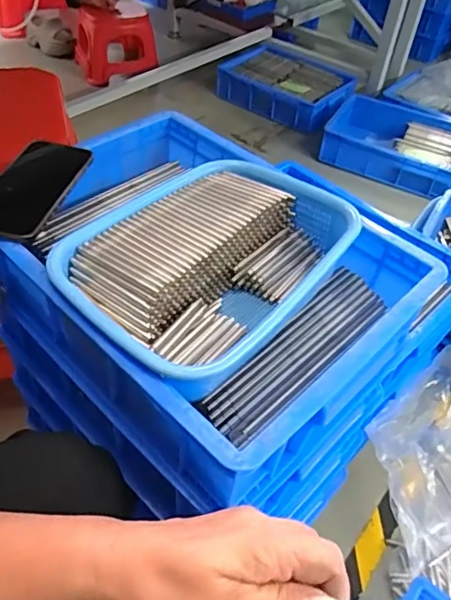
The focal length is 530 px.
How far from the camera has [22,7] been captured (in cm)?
194.2

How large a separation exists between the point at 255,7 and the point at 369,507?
192.3 cm

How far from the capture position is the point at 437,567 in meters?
0.80

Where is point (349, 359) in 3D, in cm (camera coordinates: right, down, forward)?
(10.0, 4.7, 43.7)

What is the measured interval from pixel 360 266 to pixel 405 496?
446 millimetres

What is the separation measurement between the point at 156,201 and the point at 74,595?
375 millimetres

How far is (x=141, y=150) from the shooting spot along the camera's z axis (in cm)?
66.4

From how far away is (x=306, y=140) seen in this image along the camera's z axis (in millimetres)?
1701

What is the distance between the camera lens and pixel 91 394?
508 mm

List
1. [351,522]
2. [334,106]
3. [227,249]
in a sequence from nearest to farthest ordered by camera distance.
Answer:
[227,249] < [351,522] < [334,106]

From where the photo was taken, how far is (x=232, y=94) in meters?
1.77

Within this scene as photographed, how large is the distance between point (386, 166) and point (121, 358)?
129.8 centimetres

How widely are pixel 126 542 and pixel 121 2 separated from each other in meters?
1.94

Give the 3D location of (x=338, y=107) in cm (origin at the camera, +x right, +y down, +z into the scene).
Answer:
(36.3, -62.6, 168.6)

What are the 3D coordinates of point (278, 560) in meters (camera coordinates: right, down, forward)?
(0.027, 0.132, 0.280)

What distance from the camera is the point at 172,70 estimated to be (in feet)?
5.50

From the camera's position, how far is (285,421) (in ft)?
1.27

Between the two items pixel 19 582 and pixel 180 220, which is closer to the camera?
pixel 19 582

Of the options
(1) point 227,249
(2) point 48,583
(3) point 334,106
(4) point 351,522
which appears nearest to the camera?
(2) point 48,583

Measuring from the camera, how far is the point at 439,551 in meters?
0.82

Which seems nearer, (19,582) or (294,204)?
(19,582)

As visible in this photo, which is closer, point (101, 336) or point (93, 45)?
point (101, 336)

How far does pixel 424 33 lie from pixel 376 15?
10.59 inches
